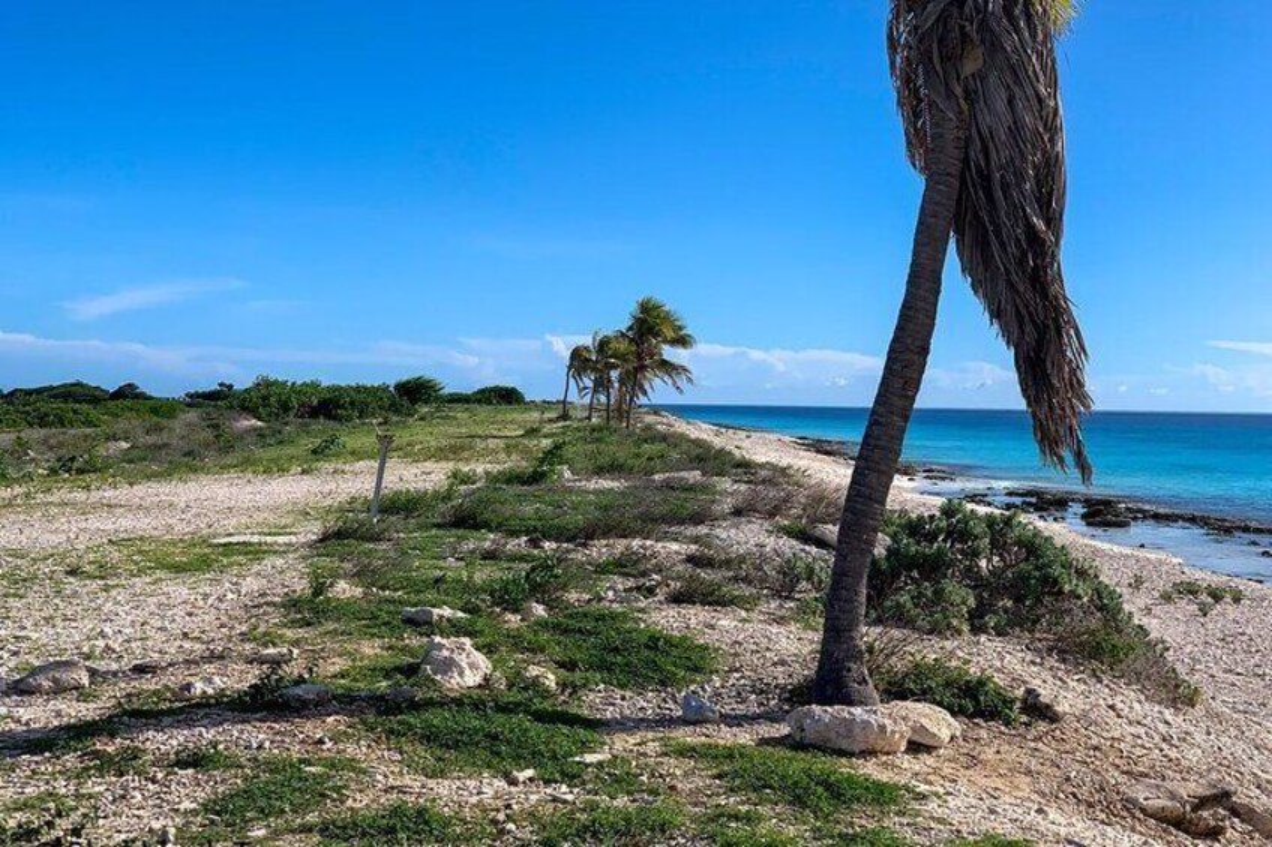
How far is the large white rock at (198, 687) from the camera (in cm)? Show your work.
Opposite edges: (177, 691), (224, 683)
True span ≈ 34.1 cm
Apparent span = √((224 - 177)² + (691 - 683)²) = 48 px
Focal length ≈ 1040 px
Distance from the camera = focal length × true span / apparent span = 1040 × 34.1 / 48 = 738.8 cm
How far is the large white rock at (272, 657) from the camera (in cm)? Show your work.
Opposite edges: (253, 657), (297, 656)
True span ≈ 35.8 cm
Apparent span = √((297 - 253)² + (657 - 656)²) = 44 px
Distance from the camera = focal length × true span / apparent span = 1040 × 35.8 / 44 = 846.2 cm
